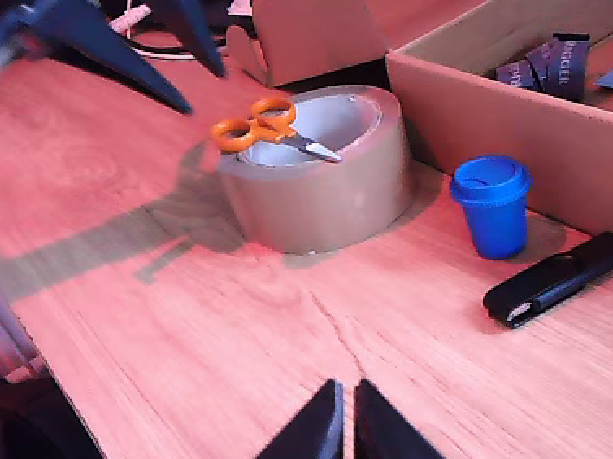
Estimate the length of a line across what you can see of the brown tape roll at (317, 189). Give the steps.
Real size ≈ 10.2 cm
Edge pixels: (230, 202), (405, 143)
Apparent size = √((405 − 230)² + (202 − 143)²) = 185 px
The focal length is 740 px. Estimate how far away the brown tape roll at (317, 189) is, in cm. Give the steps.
Distance from the camera = focal length × real size ÷ apparent size = 740 × 10.2 ÷ 185 = 40.8 cm
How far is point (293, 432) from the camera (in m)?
0.107
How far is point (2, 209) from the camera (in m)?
0.560
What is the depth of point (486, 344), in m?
0.315
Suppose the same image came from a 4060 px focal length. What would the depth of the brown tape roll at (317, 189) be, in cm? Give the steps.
Distance from the camera = focal length × real size ÷ apparent size = 4060 × 10.2 ÷ 185 = 223.8 cm
